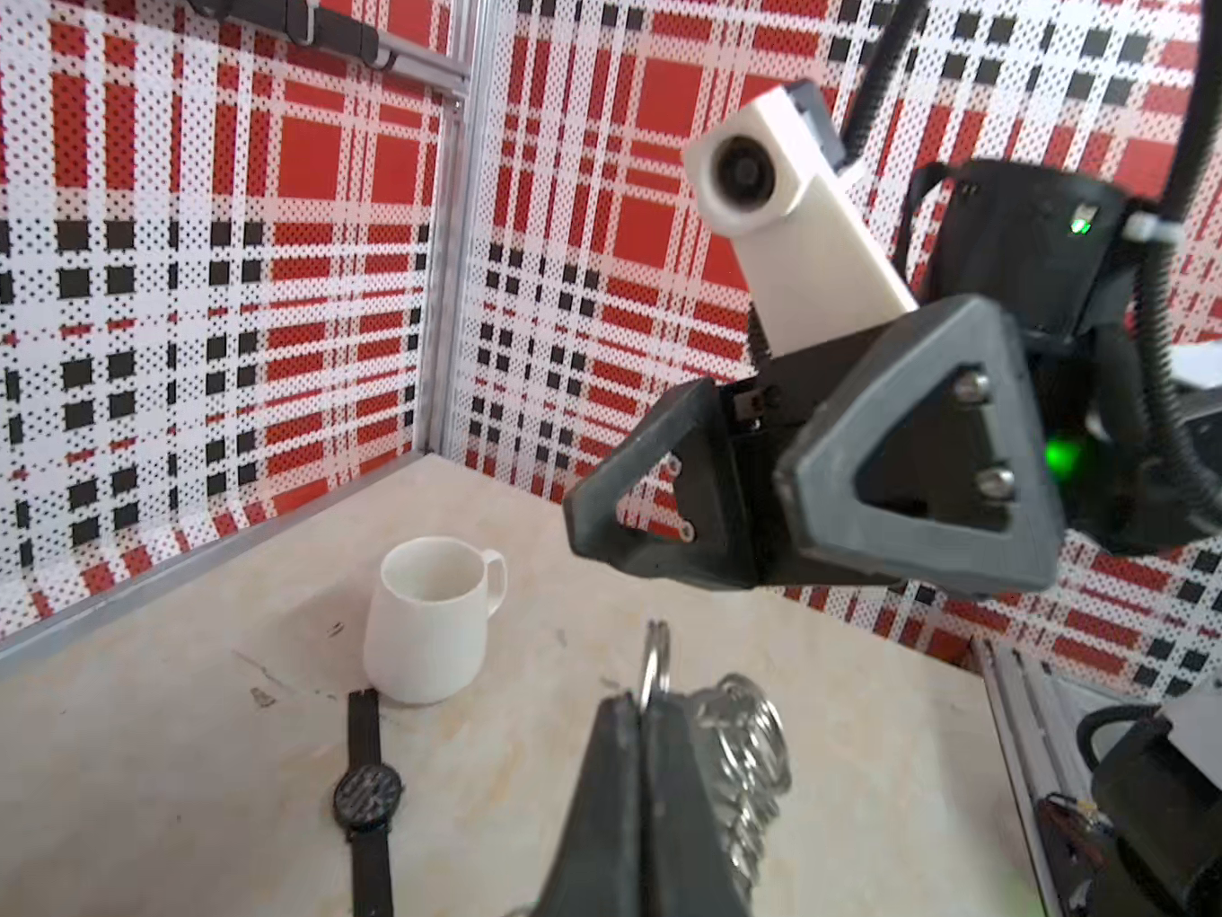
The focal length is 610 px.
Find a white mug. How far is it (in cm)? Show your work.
Position in the image: (437, 644)
Edges: (371, 602), (486, 638)
Size in the image = √((486 − 371)² + (638 − 602)²) = 121 px
Real size ≈ 9.0 cm
Distance from the camera = focal length × real size / size in the image = 610 × 9.0 / 121 = 45.4 cm
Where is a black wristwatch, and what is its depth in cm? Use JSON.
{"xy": [365, 797], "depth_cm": 38.4}
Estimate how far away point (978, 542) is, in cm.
12.8
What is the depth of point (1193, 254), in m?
0.556
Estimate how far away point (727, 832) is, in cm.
23.5
